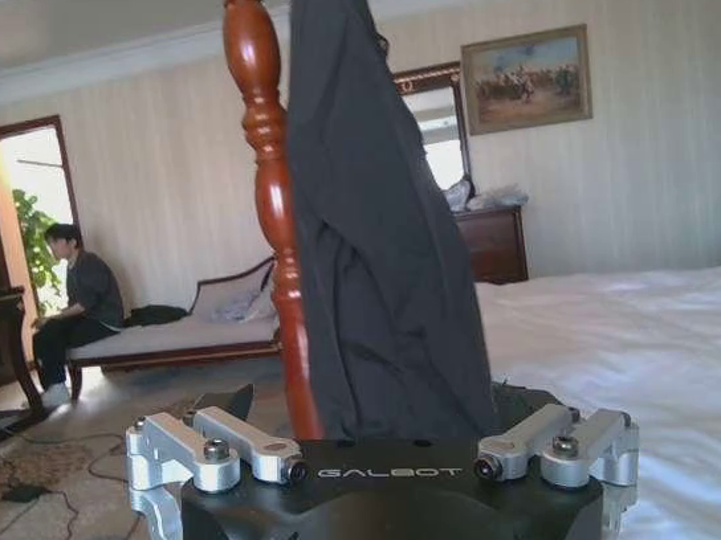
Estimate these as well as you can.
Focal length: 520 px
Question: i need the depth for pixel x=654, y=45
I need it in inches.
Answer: around 137.4 in

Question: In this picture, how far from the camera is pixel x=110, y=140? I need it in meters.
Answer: around 4.075 m

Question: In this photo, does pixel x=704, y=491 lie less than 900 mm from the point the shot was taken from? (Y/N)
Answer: Y

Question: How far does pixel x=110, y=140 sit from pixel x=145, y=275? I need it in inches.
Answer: around 43.5 in

